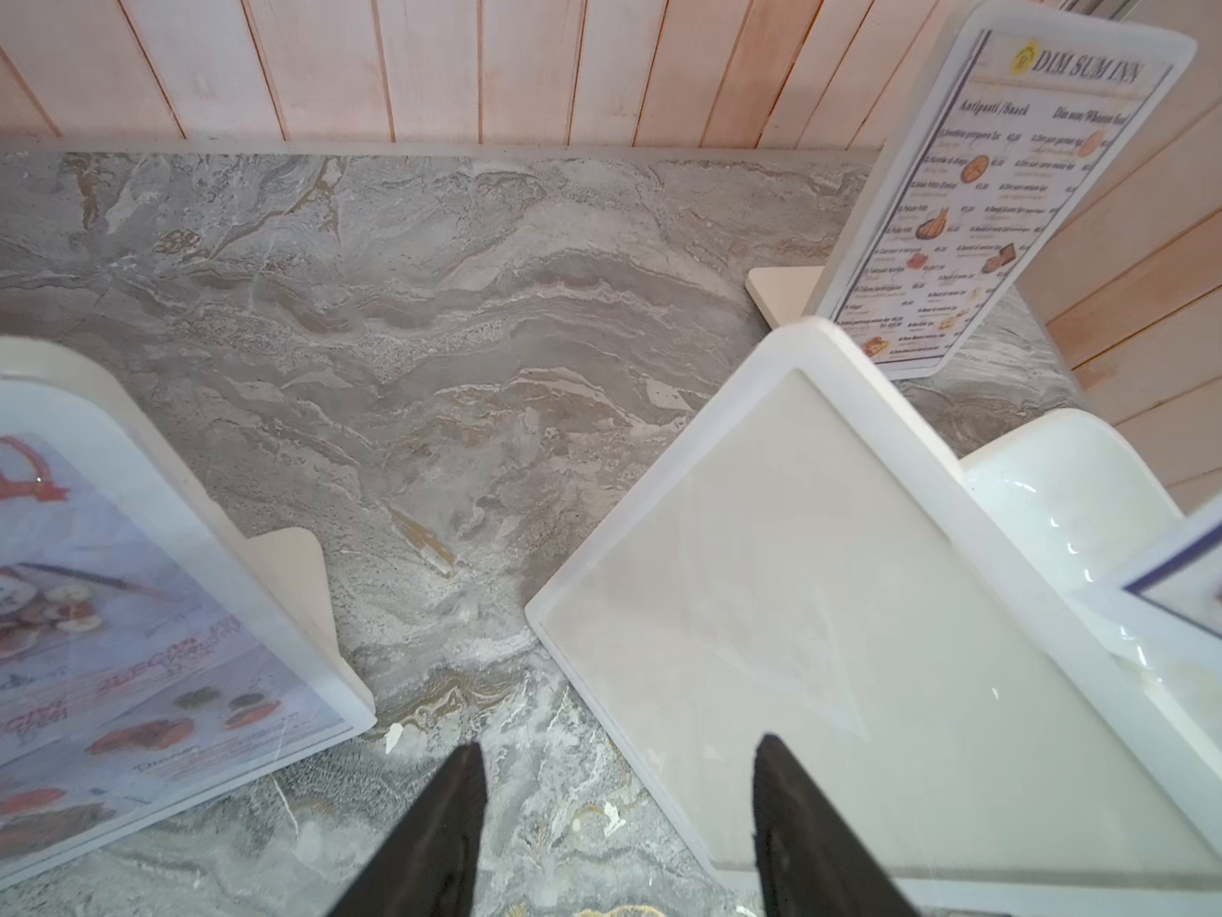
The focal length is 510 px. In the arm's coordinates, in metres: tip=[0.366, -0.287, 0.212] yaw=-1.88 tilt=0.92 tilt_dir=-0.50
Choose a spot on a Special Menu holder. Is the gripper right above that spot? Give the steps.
Special Menu holder: at (124, 666)
Where the gripper would land: (526, 734)
Gap right in the picture ≈ -0.118 m
Gap up in the picture ≈ 0.019 m
Picture right, in the arm's axes = (cos(yaw), sin(yaw)) = (cos(-1.88), sin(-1.88)) = (-0.304, -0.953)
Picture up, in the arm's axes = (-sin(yaw), cos(yaw)) = (0.953, -0.304)
Move = gap right × picture right + gap up × picture up = -0.118 × (-0.304, -0.953) + 0.019 × (0.953, -0.304) = (0.054, 0.107) m
Target = tip + move = (0.366, -0.287) + (0.054, 0.107) = (0.420, -0.180) m
Length of the move = √(0.054² + 0.107²) = 0.120 m
Lined up (within 0.02 m)? 0.120 ≥ 0.02, so no
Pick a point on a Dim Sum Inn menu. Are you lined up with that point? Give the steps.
Dim Sum Inn menu: at (1045, 100)
Where the gripper would land: (526, 734)
Gap right in the picture ≈ 0.225 m
Gap up in the picture ≈ 0.274 m
Picture right, in the arm's axes = (cos(yaw), sin(yaw)) = (cos(-1.88), sin(-1.88)) = (-0.304, -0.953)
Picture up, in the arm's axes = (-sin(yaw), cos(yaw)) = (0.953, -0.304)
Move = gap right × picture right + gap up × picture up = 0.225 × (-0.304, -0.953) + 0.274 × (0.953, -0.304) = (0.193, -0.298) m
Target = tip + move = (0.366, -0.287) + (0.193, -0.298) = (0.559, -0.585) m
Length of the move = √(0.193² + (-0.298)²) = 0.355 m
Lined up (within 0.02 m)? 0.355 ≥ 0.02, so no
